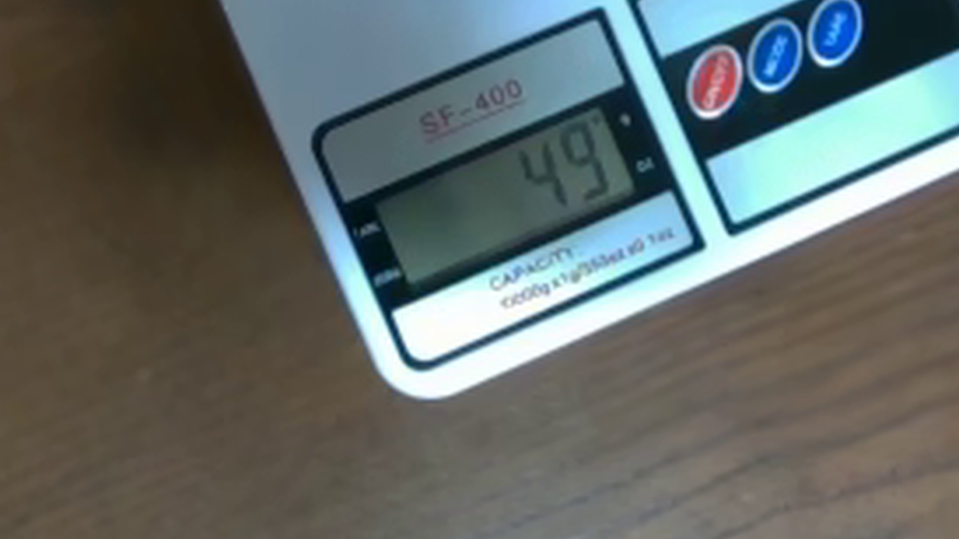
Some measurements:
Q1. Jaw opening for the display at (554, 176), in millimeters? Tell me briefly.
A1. For the display at (554, 176), the width is 19mm.

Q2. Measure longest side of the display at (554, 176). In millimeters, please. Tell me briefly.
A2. The maximum extent of the display at (554, 176) is roughly 51mm.

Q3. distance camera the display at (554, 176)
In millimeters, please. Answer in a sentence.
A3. The distance from the camera to the display at (554, 176) comes out to 241mm.

